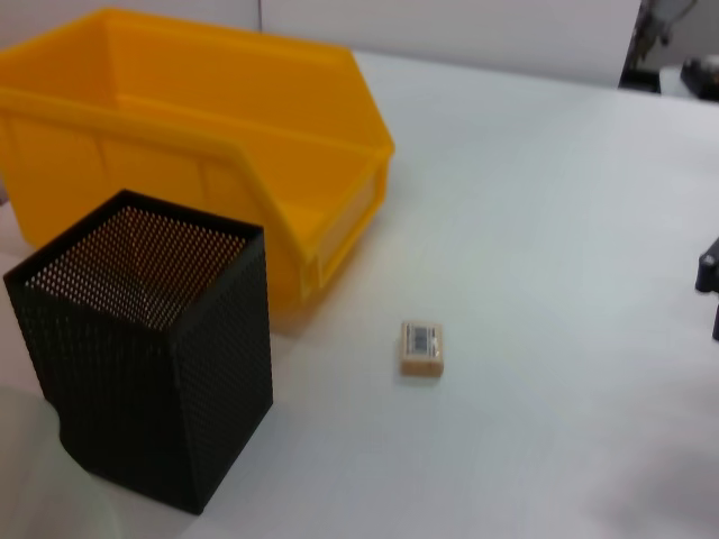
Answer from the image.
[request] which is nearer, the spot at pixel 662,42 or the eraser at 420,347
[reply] It's the eraser at 420,347.
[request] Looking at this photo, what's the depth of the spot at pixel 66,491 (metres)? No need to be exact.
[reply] Around 0.26 m.
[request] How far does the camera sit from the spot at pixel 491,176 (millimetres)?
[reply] The spot at pixel 491,176 sits about 550 mm away.
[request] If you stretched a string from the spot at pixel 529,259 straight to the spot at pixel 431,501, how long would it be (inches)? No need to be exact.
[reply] Roughly 8 in in a straight line.
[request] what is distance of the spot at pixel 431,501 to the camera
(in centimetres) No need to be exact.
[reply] About 31 cm.
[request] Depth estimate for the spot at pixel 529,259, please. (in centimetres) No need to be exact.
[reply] Looks like 46 cm.
